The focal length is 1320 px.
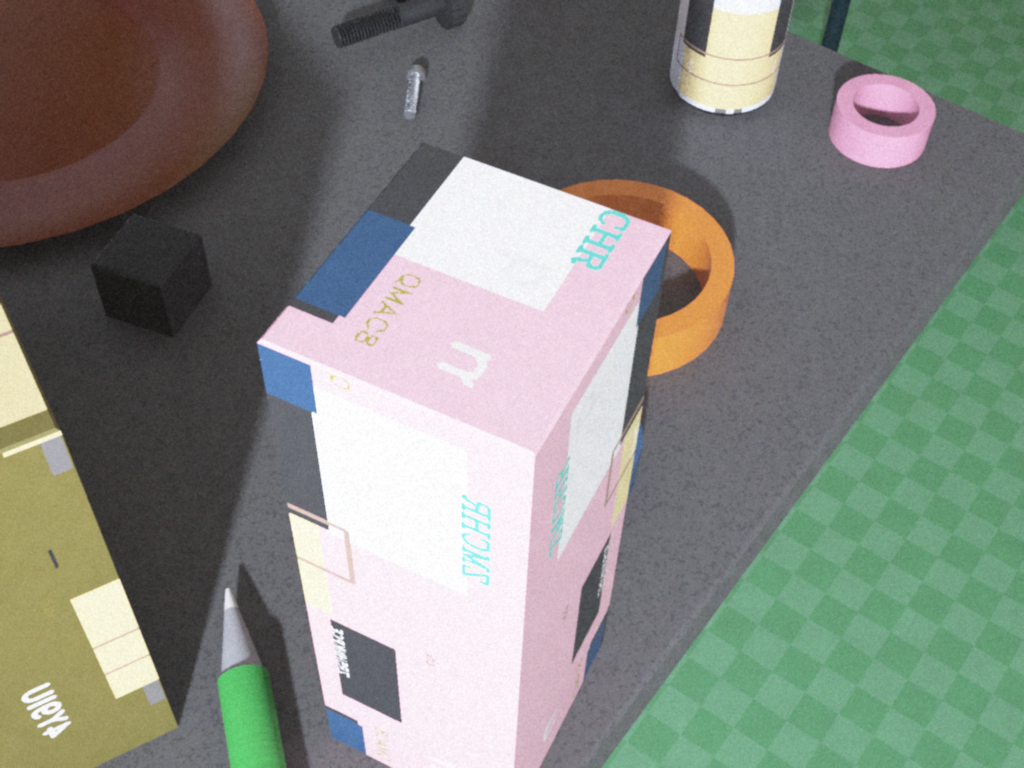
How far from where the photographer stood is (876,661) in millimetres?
1502

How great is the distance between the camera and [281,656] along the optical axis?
18.45 inches

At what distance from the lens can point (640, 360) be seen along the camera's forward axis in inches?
13.39

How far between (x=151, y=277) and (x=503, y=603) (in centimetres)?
27.5

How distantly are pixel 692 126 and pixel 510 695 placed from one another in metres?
0.38

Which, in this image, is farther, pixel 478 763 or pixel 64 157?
pixel 64 157

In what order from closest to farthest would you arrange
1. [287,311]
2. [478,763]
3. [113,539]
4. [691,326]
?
[287,311] → [478,763] → [113,539] → [691,326]

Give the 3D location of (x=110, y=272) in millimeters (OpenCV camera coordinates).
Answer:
(-164, -45, 540)

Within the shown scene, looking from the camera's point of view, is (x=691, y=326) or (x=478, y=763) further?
(x=691, y=326)

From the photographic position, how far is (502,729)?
0.38 m

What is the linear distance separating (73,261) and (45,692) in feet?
0.81

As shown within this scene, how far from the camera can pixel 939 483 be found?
5.446 feet

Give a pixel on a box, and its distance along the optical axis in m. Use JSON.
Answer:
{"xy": [463, 455], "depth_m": 0.284}

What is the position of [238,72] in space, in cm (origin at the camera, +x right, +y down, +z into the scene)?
(-13.5, -15.3, 65.2)

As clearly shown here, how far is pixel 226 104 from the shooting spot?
636 millimetres

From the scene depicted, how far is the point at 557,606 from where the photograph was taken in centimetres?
36.2

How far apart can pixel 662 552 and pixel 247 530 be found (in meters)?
0.16

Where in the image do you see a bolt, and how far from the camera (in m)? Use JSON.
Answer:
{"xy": [399, 19], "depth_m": 0.678}

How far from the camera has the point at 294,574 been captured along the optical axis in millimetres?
490
